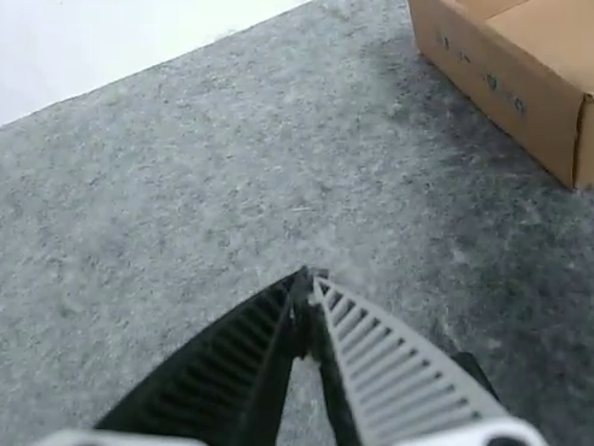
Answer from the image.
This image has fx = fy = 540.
Tell me the distance from the viewpoint to the surface at (578, 52).
Answer:
28.0 centimetres
From the camera, how far is the surface at (474, 5)?
Answer:
32.6 centimetres
What's the distance from my viewpoint to the surface at (564, 285)?
Answer:
19.9 centimetres
Q: distance between the surface at (474, 5) and the surface at (277, 17)?
Answer:
15.3 centimetres
Looking at this photo, what's the depth of the surface at (295, 156)?
Answer:
29.4 centimetres
